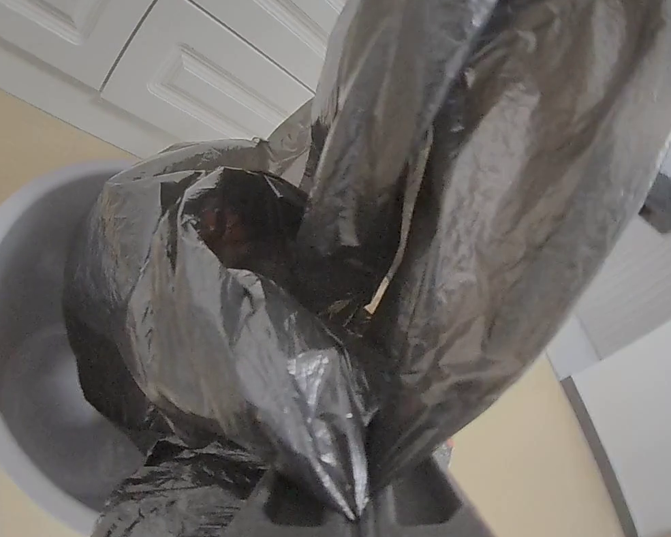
The distance from the camera to the surface at x=491, y=520 comes out to 27.6 inches.
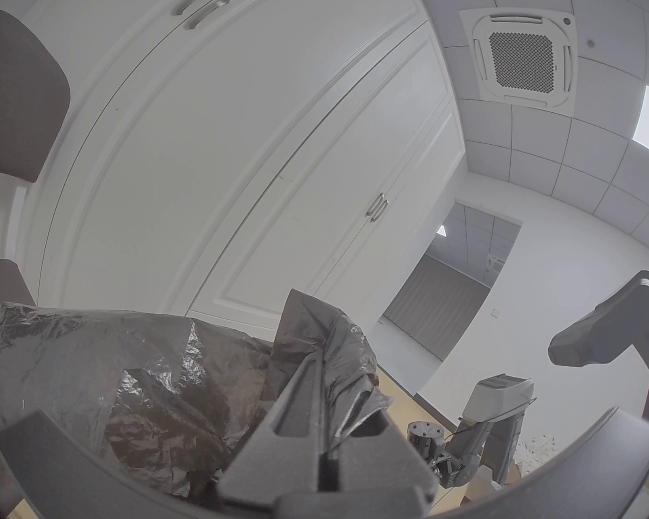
The distance from the camera to the surface at x=356, y=158 comes out to 24.2 inches.
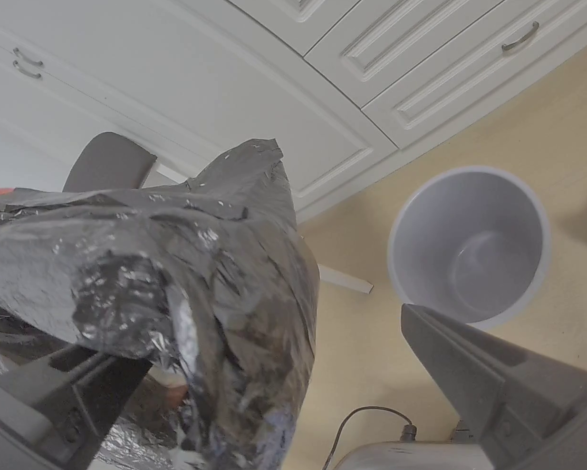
The distance from the camera to the surface at x=374, y=240 comes out to 27.5 inches.
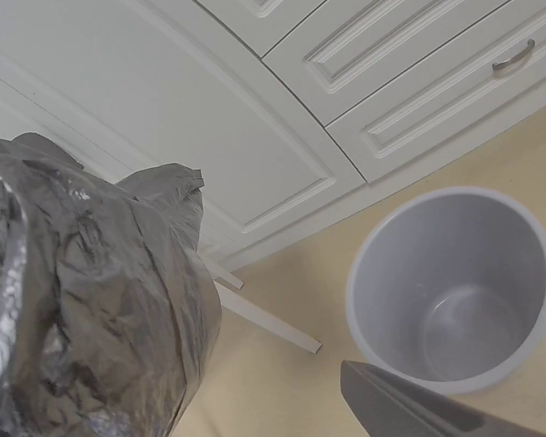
The distance from the camera to the surface at x=254, y=288 comes out to 33.3 inches.
